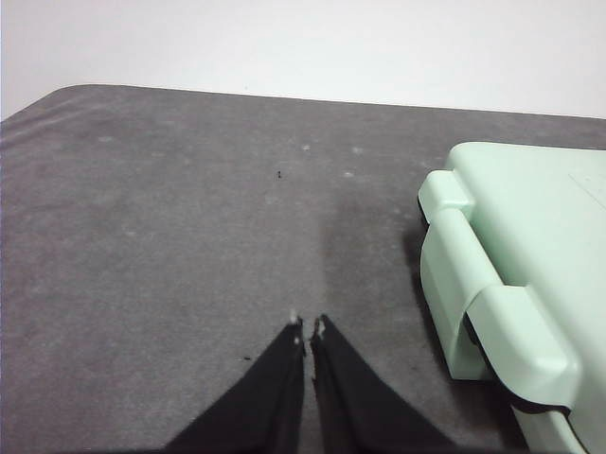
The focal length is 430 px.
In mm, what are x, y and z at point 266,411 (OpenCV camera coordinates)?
(-8, 32, 75)

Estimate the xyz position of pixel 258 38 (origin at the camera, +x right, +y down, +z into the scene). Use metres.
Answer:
(-0.076, -0.279, 0.636)

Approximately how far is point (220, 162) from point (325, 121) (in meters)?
0.195

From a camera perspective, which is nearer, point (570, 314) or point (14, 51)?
point (570, 314)

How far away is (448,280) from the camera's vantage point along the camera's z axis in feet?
0.796

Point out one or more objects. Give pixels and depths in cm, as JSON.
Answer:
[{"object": "flat hinged griddle", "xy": [516, 256], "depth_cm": 22.0}]

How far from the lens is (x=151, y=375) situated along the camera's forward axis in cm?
24.0

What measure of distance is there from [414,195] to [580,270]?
24.3 cm

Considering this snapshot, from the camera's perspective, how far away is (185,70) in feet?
2.165

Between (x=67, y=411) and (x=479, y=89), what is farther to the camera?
(x=479, y=89)

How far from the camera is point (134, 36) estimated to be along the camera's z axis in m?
0.631

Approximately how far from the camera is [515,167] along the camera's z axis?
0.296 metres

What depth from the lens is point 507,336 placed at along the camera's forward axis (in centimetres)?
18.3

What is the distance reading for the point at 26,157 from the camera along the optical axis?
447mm

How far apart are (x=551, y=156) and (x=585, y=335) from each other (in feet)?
0.615

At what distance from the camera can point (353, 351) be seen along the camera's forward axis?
98 mm

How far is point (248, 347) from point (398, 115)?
0.485 meters

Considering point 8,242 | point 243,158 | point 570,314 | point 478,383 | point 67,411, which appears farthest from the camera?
point 243,158
